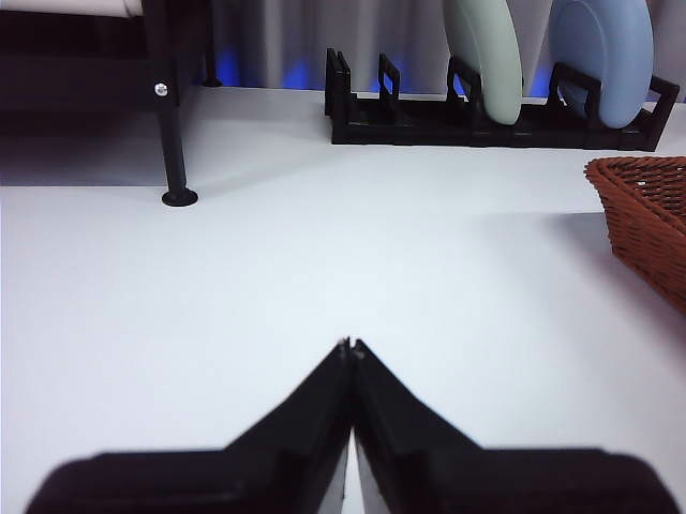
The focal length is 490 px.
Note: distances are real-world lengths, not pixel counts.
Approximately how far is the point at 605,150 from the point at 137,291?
54.4cm

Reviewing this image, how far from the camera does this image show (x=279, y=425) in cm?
8.5

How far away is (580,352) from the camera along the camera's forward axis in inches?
11.33

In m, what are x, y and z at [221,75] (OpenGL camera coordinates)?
(-0.188, 0.265, -0.709)

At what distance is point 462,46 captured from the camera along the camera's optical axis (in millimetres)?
552

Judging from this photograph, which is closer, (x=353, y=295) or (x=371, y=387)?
(x=371, y=387)

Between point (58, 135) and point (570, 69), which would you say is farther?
point (570, 69)

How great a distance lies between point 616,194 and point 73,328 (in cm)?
35.2

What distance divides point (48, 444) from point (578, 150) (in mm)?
583

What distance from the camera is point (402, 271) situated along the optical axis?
0.344 metres

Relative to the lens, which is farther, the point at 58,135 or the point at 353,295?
the point at 58,135

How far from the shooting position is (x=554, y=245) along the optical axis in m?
0.390

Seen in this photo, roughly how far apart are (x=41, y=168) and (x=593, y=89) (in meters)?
0.573

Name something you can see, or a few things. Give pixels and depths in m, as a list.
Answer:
- blue plate (607, 53): 0.515 m
- black dish rack (482, 118): 0.554 m
- black stand leg (173, 129): 0.364 m
- green plate (485, 53): 0.495 m

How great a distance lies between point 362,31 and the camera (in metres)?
0.697

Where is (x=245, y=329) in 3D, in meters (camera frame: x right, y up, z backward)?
(-0.061, -0.042, -0.283)

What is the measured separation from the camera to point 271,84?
0.709 m

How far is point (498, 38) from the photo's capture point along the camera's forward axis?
0.478 meters
